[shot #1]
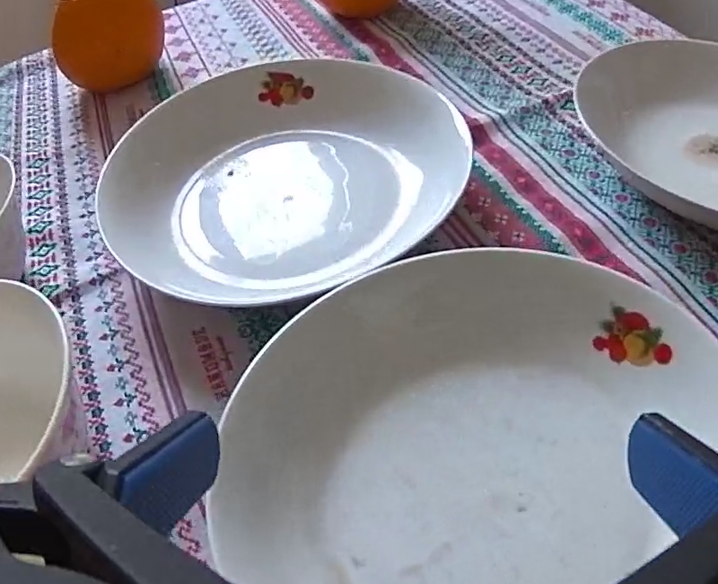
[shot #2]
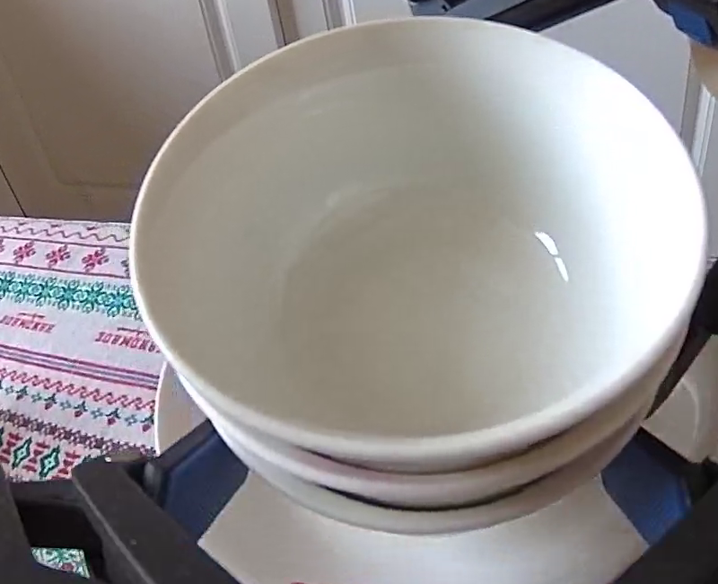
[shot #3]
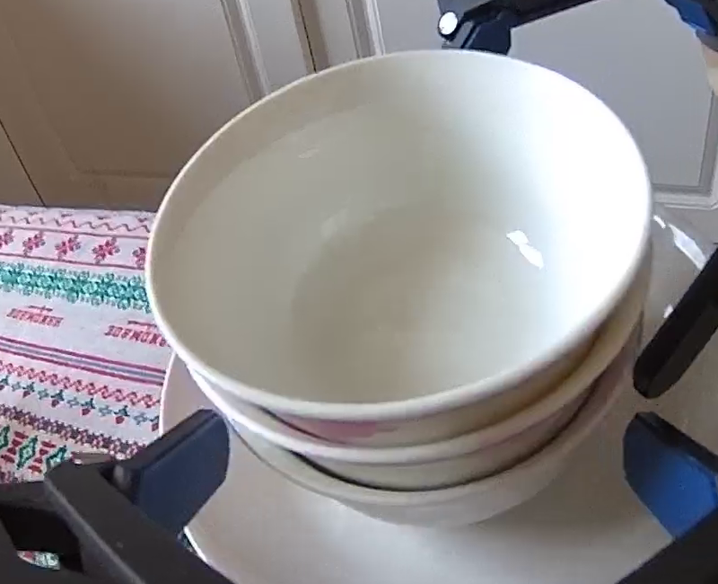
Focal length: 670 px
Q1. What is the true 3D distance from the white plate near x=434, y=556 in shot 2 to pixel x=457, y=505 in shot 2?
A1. ~9.9 cm

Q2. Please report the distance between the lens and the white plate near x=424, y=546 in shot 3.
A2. ~18.8 cm

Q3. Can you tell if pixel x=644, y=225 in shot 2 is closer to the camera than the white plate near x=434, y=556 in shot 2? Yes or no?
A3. yes

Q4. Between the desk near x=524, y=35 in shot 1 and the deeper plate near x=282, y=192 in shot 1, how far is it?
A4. ~23.2 cm

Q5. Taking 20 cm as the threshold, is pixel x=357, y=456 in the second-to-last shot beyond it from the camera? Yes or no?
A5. no

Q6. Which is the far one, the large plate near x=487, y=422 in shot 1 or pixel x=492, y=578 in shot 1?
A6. the large plate near x=487, y=422 in shot 1

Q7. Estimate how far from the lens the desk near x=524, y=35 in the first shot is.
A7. ~44.5 cm

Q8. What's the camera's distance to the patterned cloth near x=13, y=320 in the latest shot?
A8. ~31.1 cm

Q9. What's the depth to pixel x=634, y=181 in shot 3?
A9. ~12.9 cm

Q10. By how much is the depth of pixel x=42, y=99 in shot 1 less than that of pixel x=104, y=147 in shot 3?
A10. 58.5 cm

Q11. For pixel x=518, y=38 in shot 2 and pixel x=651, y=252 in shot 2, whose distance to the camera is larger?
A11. pixel x=518, y=38 in shot 2

